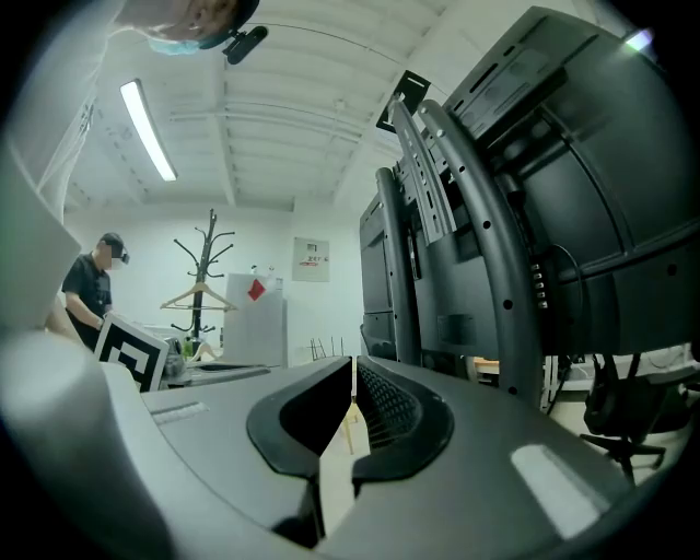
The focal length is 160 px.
Camera distance of the spot at pixel <336, 149>? ~1.60 m
Estimate how far from the lens the spot at pixel <319, 253> is. ~2.12 m
What depth does the camera see the spot at pixel <423, 138> at? ~0.30 m
